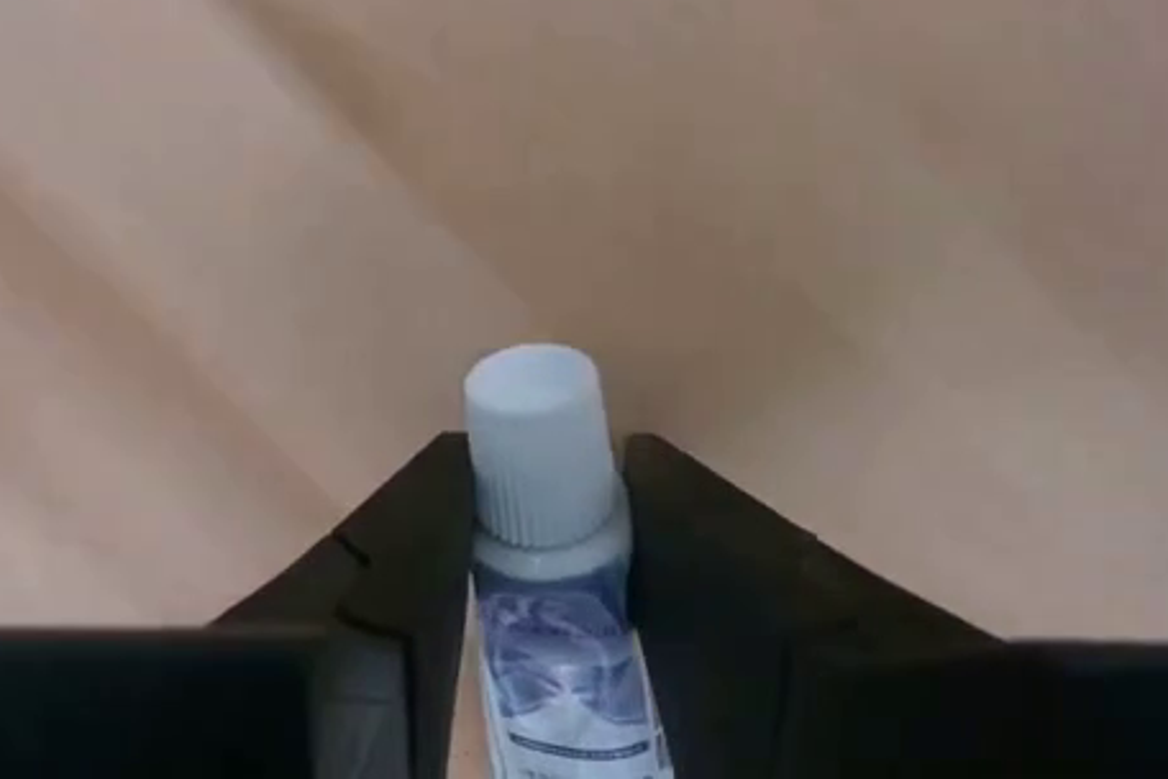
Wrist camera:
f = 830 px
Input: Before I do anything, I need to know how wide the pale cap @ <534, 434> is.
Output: Roughly 1.6 cm.
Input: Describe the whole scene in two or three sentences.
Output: Two black gripper jaws reach in from the bottom of the view and hold a small container with a ribbed white cap and a blue-and-white label. Behind it is a blurry, pale beige surface crossed by soft diagonal bands of light and shadow.
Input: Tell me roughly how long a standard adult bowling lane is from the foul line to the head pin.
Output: About 18 metres (60 feet)
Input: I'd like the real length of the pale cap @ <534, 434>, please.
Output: Roughly 2.4 cm.
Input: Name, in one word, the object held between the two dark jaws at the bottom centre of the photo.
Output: Tube
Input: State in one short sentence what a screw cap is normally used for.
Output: It closes a container so that the contents don't leak or dry out.
